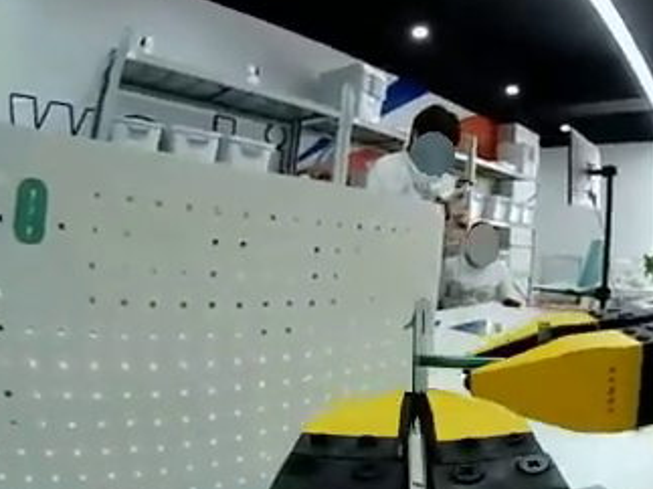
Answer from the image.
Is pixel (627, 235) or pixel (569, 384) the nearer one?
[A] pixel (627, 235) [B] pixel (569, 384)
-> B
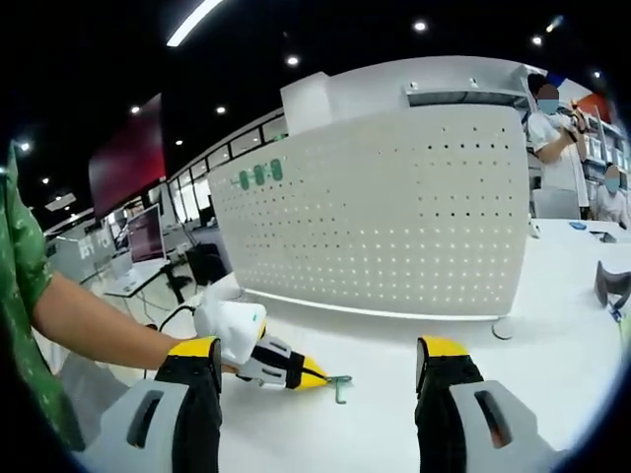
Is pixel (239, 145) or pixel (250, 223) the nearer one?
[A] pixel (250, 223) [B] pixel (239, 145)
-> A
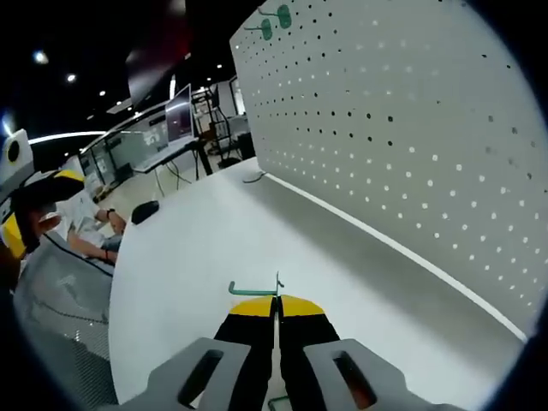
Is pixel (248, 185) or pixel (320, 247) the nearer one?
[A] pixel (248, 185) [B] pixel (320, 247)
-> B
